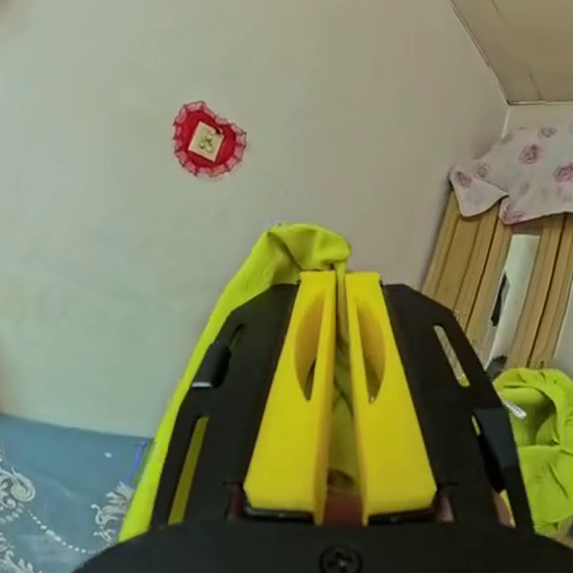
Say the depth of point <24, 409>.
(A) 3.8 feet
(B) 2.6 feet
Answer:
(A)
Where along the depth axis is point <119, 12>, counting from the camera?
(A) 3.5 feet
(B) 2.3 feet
Answer:
(A)
Say the depth of point <540, 43>.
(A) 6.4 feet
(B) 20.8 feet
(C) 11.5 feet
(D) 37.5 feet
Answer:
(A)
